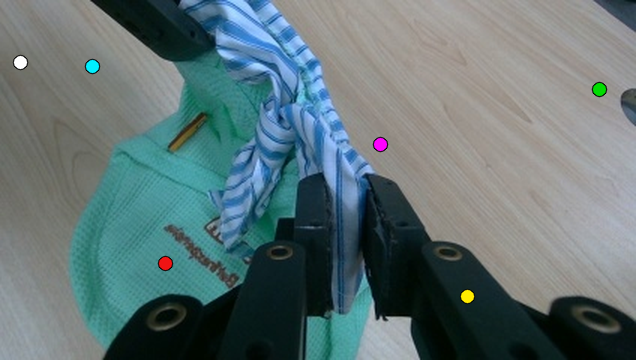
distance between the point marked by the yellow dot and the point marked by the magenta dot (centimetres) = 18.5
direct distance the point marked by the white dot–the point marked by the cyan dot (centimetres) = 4.5
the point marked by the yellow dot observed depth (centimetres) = 5.8
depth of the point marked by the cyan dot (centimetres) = 23.2
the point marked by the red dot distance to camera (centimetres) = 18.3
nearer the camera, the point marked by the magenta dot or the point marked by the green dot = point marked by the magenta dot
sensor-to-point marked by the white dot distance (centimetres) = 22.5
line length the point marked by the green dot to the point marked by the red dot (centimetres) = 36.8
